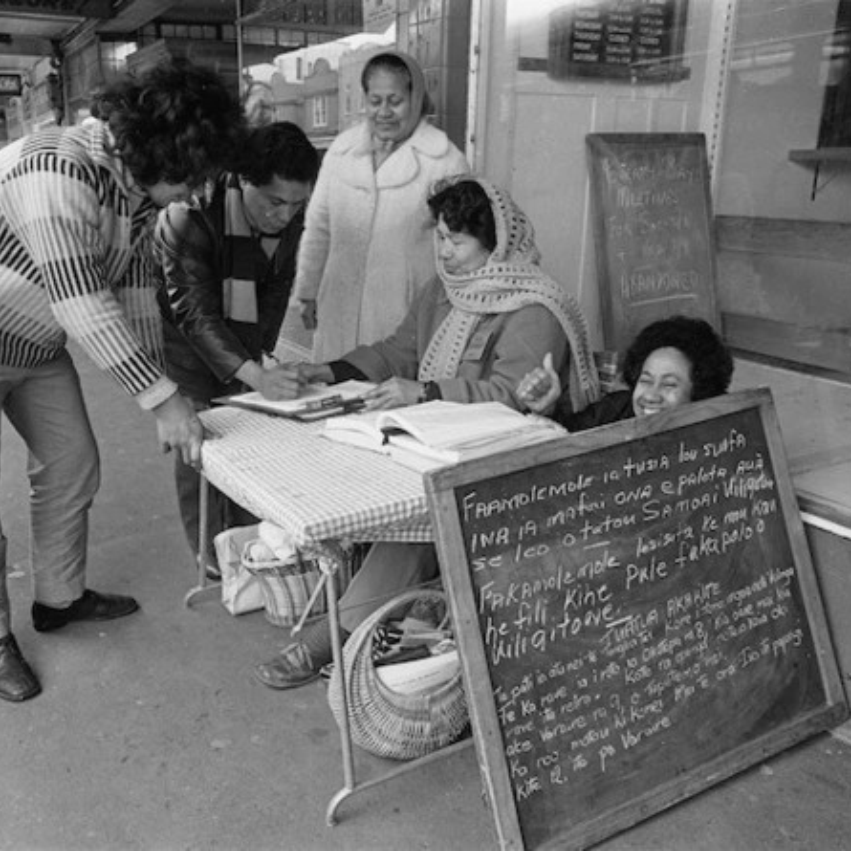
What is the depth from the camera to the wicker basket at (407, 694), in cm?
183.3
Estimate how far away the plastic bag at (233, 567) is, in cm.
259.8
